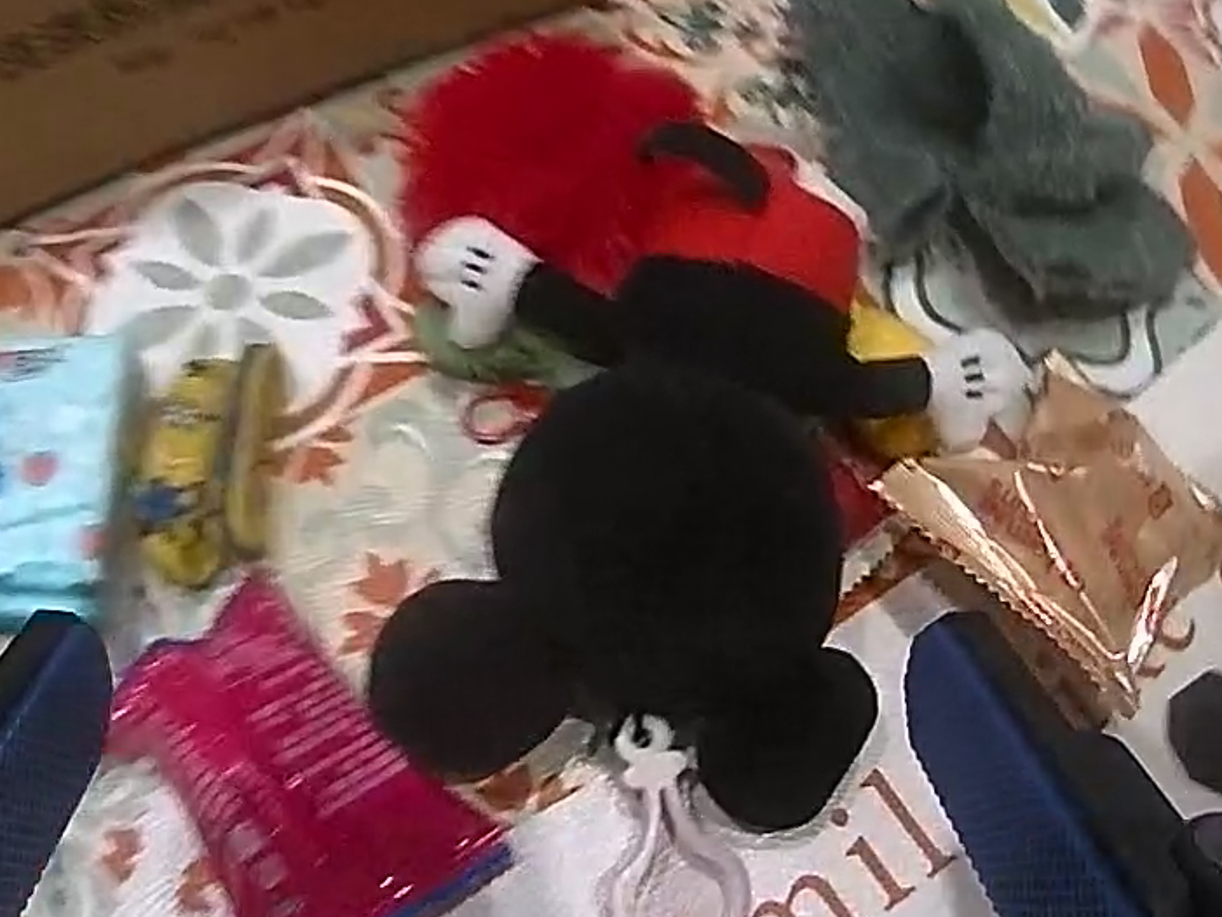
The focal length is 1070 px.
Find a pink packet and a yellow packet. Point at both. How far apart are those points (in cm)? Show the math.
Pink packet: at (295, 802), depth ~ 17.2 cm
Yellow packet: at (208, 471), depth ~ 21.1 cm
Offset across the image ~ 5.9 cm
Depth offset = 21.1 - 17.2 = 3.9 cm
Straight-line distance = sqrt(offset across the image**2 + depth offset**2) = sqrt(5.9**2 + 3.9**2) = 7.1 cm
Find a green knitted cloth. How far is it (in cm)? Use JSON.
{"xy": [992, 122], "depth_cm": 23.3}
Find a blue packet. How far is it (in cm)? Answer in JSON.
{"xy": [7, 489], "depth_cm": 20.5}
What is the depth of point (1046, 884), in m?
0.076
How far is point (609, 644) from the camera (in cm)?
17.4
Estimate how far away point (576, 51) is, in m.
0.224
